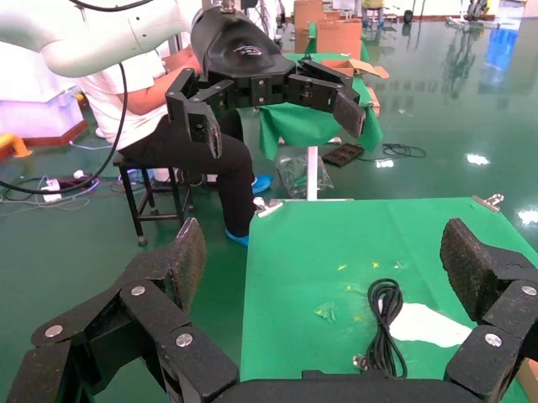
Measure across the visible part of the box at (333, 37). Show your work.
True size ≈ 32.1 cm
Edge pixels: (317, 37), (361, 39)
Apparent size = √((361 − 317)² + (39 − 37)²) = 44 px
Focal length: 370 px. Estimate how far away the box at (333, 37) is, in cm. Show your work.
Depth = focal length × true size / apparent size = 370 × 32.1 / 44 = 269.9 cm
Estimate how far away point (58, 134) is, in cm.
283.9
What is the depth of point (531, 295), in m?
0.094
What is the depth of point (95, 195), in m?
2.363
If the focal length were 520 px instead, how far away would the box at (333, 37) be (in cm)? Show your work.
Depth = focal length × true size / apparent size = 520 × 32.1 / 44 = 379.4 cm
